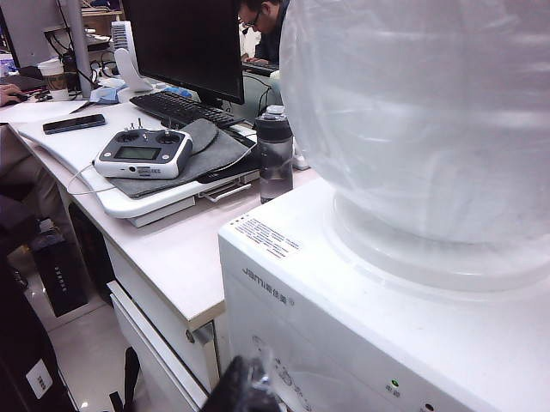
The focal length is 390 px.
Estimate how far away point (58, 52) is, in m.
1.547
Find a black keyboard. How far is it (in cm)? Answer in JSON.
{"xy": [179, 106], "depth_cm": 120.1}
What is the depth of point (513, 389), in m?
0.221
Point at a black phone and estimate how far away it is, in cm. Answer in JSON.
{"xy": [76, 124], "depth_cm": 114.3}
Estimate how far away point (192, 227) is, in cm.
75.7
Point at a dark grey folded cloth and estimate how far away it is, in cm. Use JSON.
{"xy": [198, 150], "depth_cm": 88.9}
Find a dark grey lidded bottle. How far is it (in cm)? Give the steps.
Location: (276, 152)
Endpoints: (261, 154), (292, 152)
Size in the image = sqrt((292 - 261)^2 + (154 - 152)^2) = 31 px
Real size: about 6.3 cm
Depth = focal length * real size / size in the image = 390 * 6.3 / 31 = 79.3 cm
